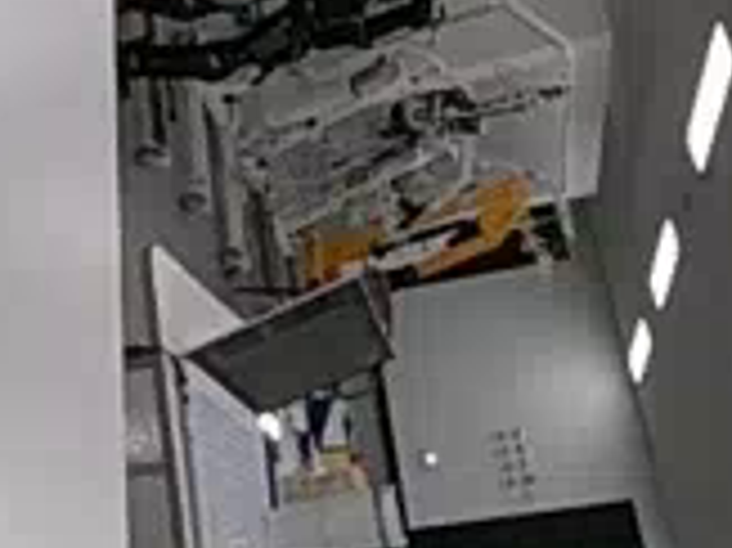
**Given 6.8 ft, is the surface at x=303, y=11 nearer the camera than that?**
no

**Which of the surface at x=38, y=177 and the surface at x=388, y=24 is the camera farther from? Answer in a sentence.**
It would be the surface at x=388, y=24.

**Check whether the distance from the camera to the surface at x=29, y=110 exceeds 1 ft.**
yes

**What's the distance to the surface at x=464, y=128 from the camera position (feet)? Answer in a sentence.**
It's roughly 14.6 ft from the lens.

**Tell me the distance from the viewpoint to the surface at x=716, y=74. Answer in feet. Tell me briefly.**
18.6 ft, roughly.

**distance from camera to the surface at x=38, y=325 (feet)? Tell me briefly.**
Maybe 1.7 ft.

